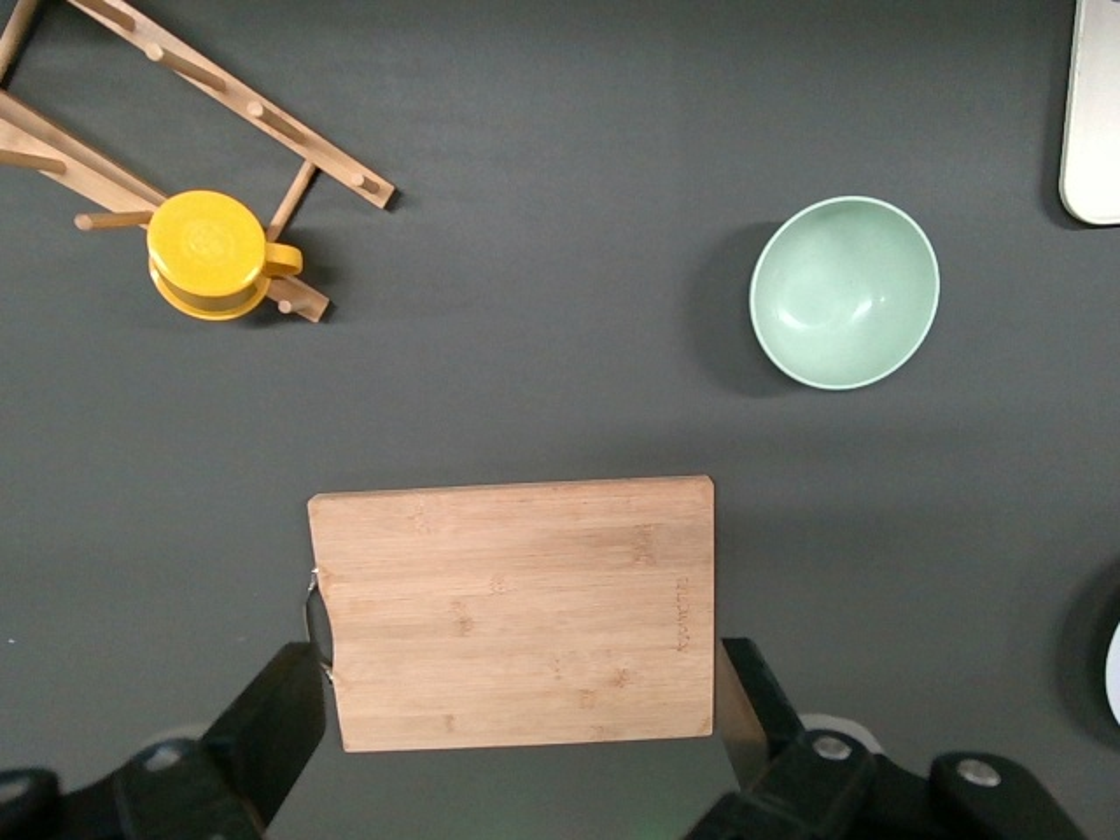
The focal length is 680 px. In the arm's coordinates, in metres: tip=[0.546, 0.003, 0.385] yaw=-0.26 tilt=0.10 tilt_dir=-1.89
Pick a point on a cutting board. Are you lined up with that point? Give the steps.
Cutting board: pixel (511, 613)
Spot straight below the gripper: (555, 411)
Gap right in the image ≈ -0.041 m
Gap up in the image ≈ -0.171 m
Image right, in the arm's axes = (cos(yaw), sin(yaw)) = (cos(-0.26), sin(-0.26)) = (0.966, -0.257)
Image up, in the arm's axes = (-sin(yaw), cos(yaw)) = (0.257, 0.966)
Move = gap right · image right + gap up · image up = -0.041 · (0.966, -0.257) + (-0.171) · (0.257, 0.966) = (-0.084, -0.155) m
New position = tip + move = (0.546, 0.003) + (-0.084, -0.155) = (0.462, -0.152) m
Distance to move = √((-0.084)² + (-0.155)²) = 0.176 m
Lined up (within 0.02 m)? 0.176 ≥ 0.02, so no
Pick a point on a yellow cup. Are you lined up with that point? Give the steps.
Yellow cup: pixel (212, 261)
Spot straight below the gripper: (555, 411)
Gap right in the image ≈ -0.210 m
Gap up in the image ≈ 0.119 m
Image right, in the arm's axes = (cos(yaw), sin(yaw)) = (cos(-0.26), sin(-0.26)) = (0.966, -0.257)
Image up, in the arm's axes = (-sin(yaw), cos(yaw)) = (0.257, 0.966)
Move = gap right · image right + gap up · image up = -0.210 · (0.966, -0.257) + 0.119 · (0.257, 0.966) = (-0.172, 0.169) m
New position = tip + move = (0.546, 0.003) + (-0.172, 0.169) = (0.374, 0.172) m
Distance to move = √((-0.172)² + 0.169²) = 0.241 m
Lined up (within 0.02 m)? 0.241 ≥ 0.02, so no
